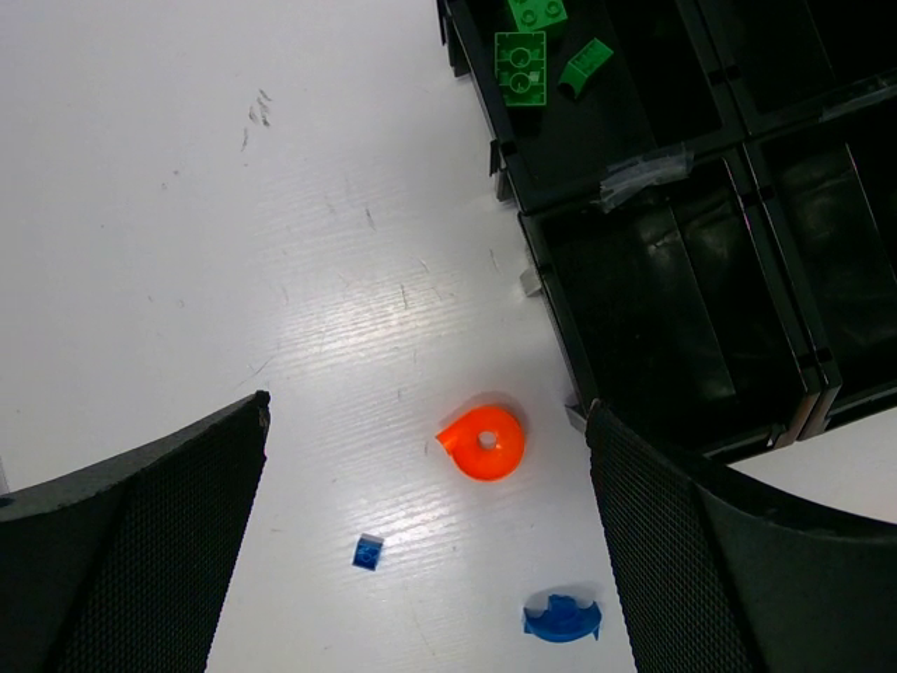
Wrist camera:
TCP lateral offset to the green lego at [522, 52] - right by 5.0 cm
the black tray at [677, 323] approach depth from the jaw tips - 15.8 cm
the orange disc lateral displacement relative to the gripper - right by 3.1 cm
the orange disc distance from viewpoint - 35.2 cm
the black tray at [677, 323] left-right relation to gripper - right
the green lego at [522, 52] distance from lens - 34.3 cm
